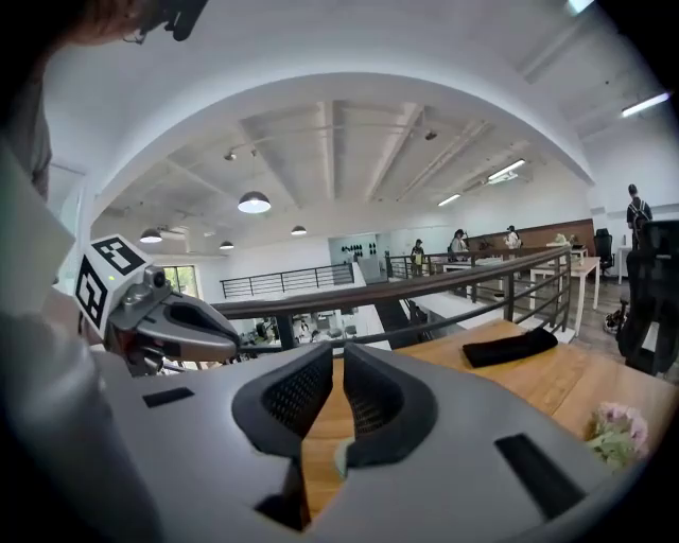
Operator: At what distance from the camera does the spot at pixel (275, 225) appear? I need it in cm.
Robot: 594.2 centimetres
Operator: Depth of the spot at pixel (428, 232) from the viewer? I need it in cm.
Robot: 589.4 centimetres
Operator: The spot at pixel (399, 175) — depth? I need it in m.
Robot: 4.263 metres
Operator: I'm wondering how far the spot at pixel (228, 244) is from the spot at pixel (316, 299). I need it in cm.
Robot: 609.3 centimetres
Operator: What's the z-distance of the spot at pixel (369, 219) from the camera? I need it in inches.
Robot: 233.7 inches
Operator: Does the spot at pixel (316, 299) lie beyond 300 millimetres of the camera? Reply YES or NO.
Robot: YES
